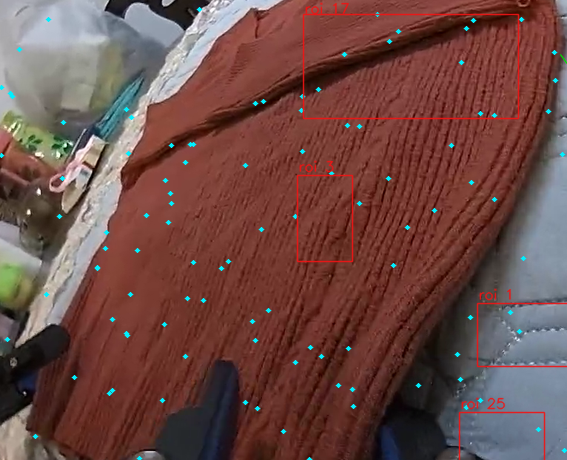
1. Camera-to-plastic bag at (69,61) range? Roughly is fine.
around 86 centimetres
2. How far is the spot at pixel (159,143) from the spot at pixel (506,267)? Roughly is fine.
around 29 centimetres
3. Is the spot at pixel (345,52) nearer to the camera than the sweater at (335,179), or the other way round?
the sweater at (335,179)
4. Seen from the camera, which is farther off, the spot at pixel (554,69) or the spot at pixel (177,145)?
the spot at pixel (177,145)
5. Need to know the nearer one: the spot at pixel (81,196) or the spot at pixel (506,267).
the spot at pixel (506,267)
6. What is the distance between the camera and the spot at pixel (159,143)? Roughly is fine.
around 34 centimetres
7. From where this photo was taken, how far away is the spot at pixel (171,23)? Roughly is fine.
around 103 centimetres
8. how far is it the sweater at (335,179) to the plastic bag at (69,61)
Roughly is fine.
around 92 centimetres
